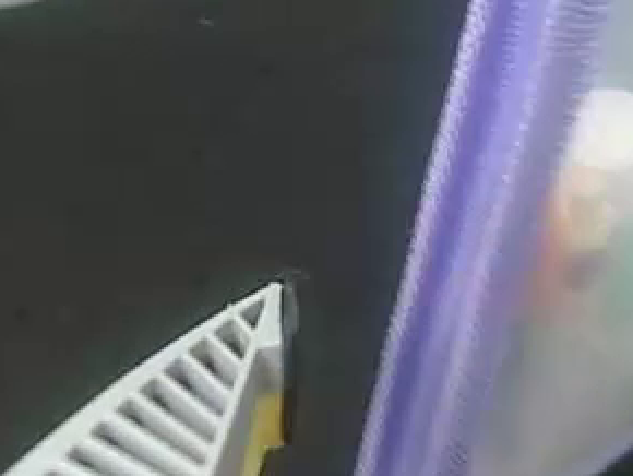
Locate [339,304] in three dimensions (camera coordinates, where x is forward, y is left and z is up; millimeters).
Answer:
(350, -8, -23)

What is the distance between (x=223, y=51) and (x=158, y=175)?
7.9 cm

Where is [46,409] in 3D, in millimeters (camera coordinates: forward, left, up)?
(333, 85, -54)

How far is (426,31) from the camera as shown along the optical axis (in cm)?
44.8

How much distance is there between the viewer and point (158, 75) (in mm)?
439

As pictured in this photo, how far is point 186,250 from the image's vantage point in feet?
1.23

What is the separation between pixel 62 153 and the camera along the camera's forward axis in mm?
411

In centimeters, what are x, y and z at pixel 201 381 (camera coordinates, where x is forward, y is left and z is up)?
(11.5, 1.3, -1.6)

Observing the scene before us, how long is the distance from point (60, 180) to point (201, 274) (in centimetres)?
7.9

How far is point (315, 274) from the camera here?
36.1cm

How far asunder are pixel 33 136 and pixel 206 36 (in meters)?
0.09

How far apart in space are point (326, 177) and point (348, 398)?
101mm

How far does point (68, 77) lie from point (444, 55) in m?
0.17

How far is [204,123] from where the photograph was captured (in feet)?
1.37

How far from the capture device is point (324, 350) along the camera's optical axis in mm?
338

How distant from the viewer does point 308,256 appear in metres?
0.37

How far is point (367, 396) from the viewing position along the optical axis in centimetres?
32.7
